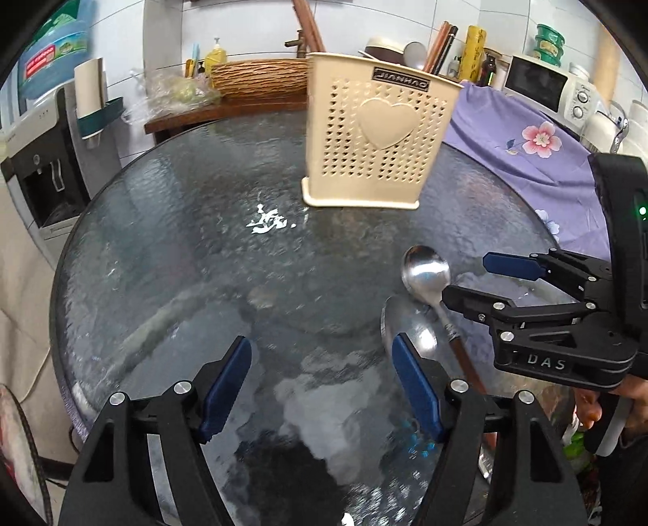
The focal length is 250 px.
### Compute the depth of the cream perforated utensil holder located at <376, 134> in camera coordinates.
8 in

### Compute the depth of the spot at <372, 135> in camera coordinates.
8 in

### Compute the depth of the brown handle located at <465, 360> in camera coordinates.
6 in

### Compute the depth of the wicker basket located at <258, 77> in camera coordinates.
22 in

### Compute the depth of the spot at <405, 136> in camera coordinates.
8 in

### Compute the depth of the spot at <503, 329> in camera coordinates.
4 in

